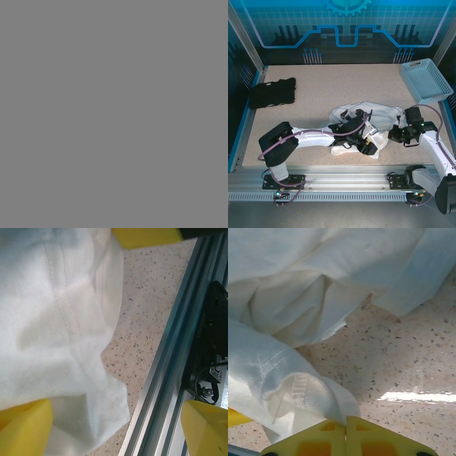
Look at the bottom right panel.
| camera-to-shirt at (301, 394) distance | 10.6 centimetres. |
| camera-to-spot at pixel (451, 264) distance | 12.9 centimetres. |
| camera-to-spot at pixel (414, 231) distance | 13.5 centimetres. |
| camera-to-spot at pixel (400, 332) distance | 15.4 centimetres. |
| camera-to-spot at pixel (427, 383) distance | 15.3 centimetres. |
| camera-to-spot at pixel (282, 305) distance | 17.0 centimetres. |
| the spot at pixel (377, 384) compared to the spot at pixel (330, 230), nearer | The spot at pixel (330, 230). |
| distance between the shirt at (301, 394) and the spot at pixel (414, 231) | 11.4 centimetres. |
